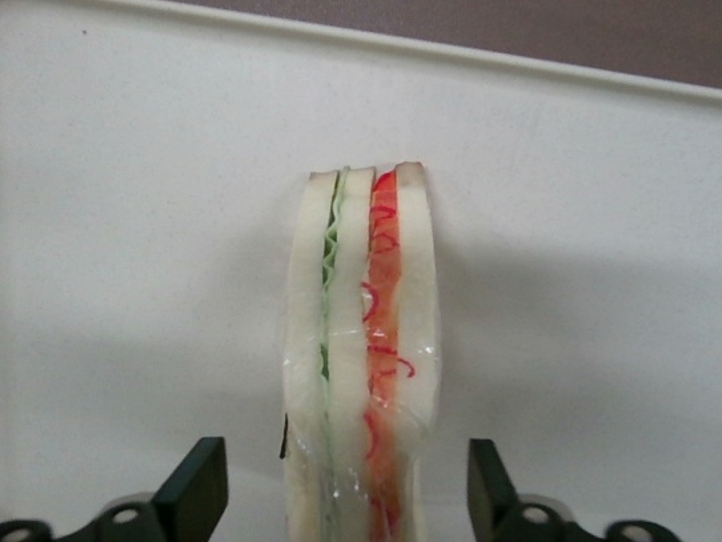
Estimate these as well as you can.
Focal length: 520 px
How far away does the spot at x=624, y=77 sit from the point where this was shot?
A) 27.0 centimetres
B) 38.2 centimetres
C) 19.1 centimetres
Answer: C
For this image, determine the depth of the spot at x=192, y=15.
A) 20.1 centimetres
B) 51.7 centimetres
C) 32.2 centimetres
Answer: A
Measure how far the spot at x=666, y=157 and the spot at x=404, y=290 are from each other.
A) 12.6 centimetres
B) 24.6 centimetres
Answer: A
